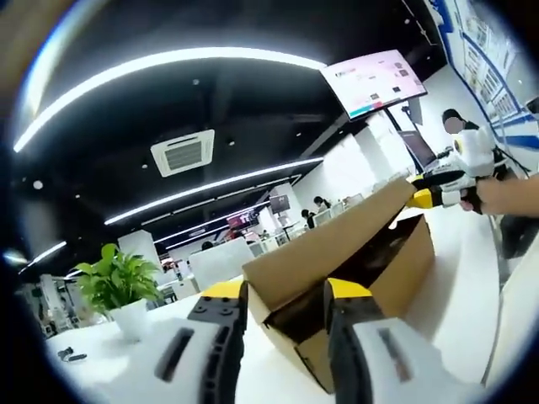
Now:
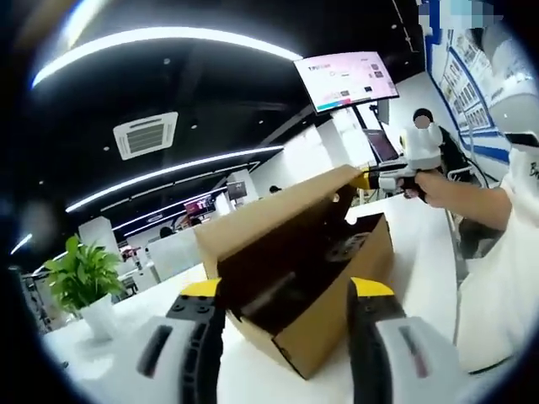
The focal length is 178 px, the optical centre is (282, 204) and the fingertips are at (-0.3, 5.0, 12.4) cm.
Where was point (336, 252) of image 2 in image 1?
[375, 259]
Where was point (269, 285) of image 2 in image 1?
[305, 294]
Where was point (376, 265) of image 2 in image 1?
[414, 270]
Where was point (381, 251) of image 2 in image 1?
[420, 254]
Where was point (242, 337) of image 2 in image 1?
[273, 346]
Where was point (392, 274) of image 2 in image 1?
[433, 279]
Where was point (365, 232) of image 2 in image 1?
[404, 236]
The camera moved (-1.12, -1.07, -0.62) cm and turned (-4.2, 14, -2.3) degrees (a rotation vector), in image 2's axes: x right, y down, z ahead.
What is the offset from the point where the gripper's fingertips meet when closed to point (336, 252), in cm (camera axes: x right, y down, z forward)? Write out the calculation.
Match in image 1: (375, 259)
Lens distortion: too large to triangulate
Estimated depth ≈ 29.7 cm
Right of the camera ≈ 9.5 cm
Down from the camera ≈ 8.5 cm
Offset = (right, down, depth) - fingertips = (9.5, 8.5, 29.7) - (-0.3, 5.0, 12.4) = (9.8, 3.5, 17.3) cm
Between the fingers? no
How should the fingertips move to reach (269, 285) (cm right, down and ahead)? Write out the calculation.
Match in image 1: (305, 294)
Lens distortion: too large to triangulate
Estimated depth ≈ 27.5 cm
Right of the camera ≈ -2.2 cm
Down from the camera ≈ 13.6 cm
Offset = (right, down, depth) - fingertips = (-2.2, 13.6, 27.5) - (-0.3, 5.0, 12.4) = (-1.9, 8.6, 15.1) cm
Between the fingers? no
